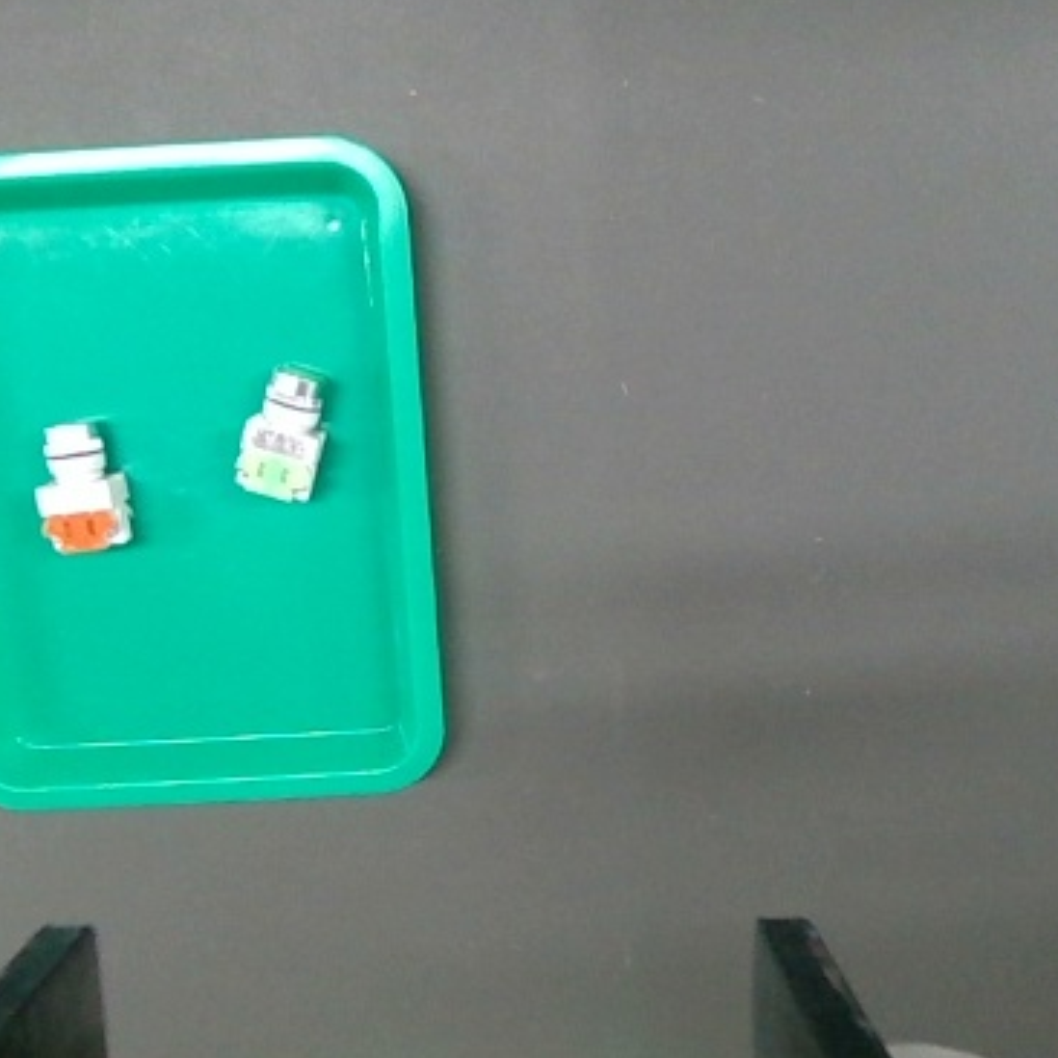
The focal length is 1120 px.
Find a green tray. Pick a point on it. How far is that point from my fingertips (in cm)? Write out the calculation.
Where the fingertips would meet: pixel (432, 996), depth ≈ 16.4 cm
Green tray: pixel (241, 654), depth ≈ 60.4 cm
Ahead = object depth − fingertip depth = 60.4 − 16.4 = 44.0 cm
Right of the fingertips ≈ -13.1 cm
Down from the fingertips ≈ -1.8 cm
Total distance = √(ahead² + right² + down²) = √(44.0² + (-13.1)² + (-1.8)²) = 45.9 cm
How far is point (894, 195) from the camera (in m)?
0.549
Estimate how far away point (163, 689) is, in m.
0.608
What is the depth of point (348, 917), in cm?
64.7
